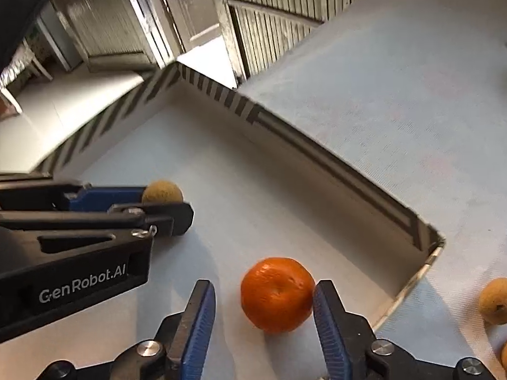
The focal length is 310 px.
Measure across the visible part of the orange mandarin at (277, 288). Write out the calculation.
Physical size ≈ 3.4 cm
Edge pixels: (277, 257), (277, 334)
Size in pixels = 334 - 257 = 77 px
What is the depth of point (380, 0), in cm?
29.9
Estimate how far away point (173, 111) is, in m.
0.232
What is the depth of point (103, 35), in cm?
161.8
